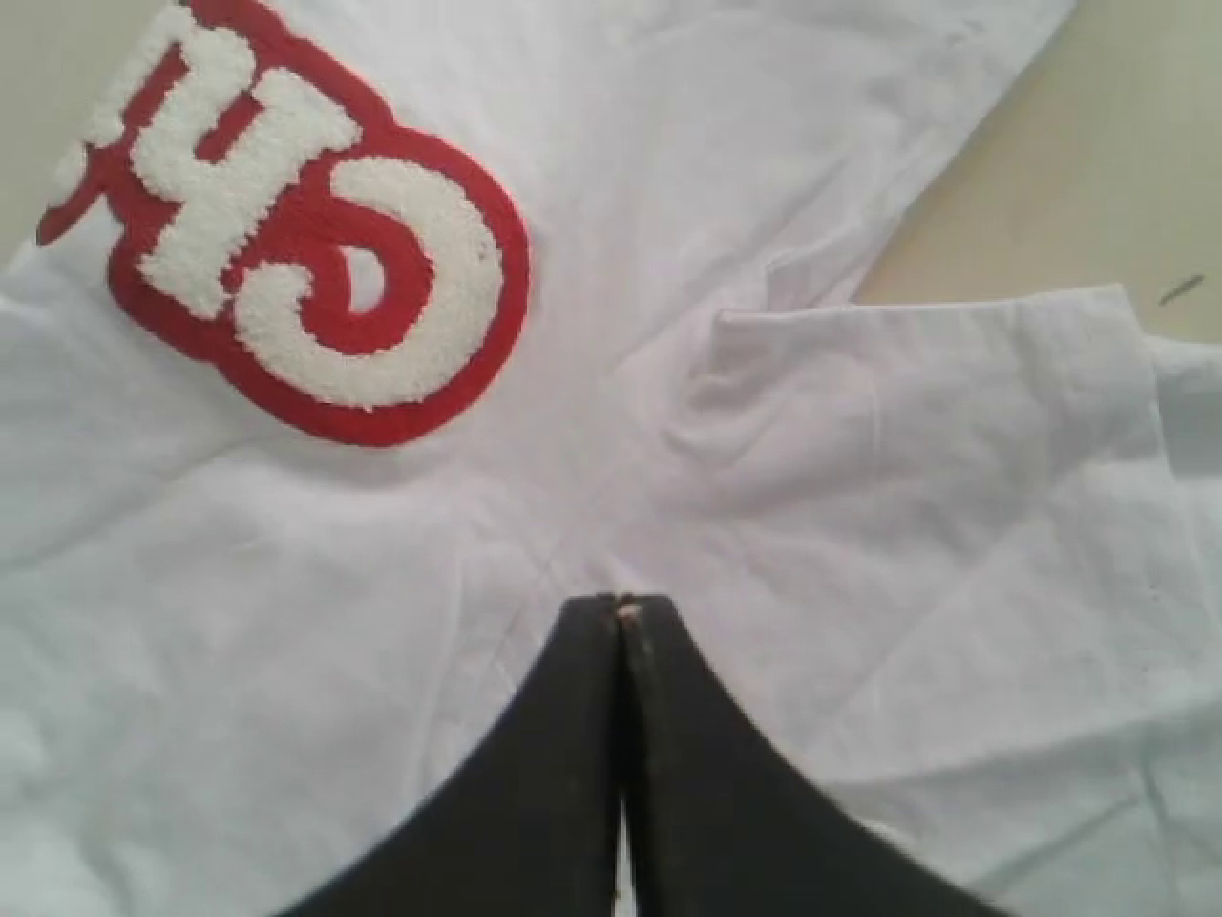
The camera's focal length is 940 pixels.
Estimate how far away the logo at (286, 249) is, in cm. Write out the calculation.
True span: about 9.4 cm
Opposite edges: (202, 360), (392, 111)
Span in the image = sqrt((392 - 202)^2 + (360 - 111)^2) = 313 px
Distance from the camera = focal length * true span / span in the image = 940 * 9.4 / 313 = 28.2 cm
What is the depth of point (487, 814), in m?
0.07
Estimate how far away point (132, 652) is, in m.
0.27
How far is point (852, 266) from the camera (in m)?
0.26
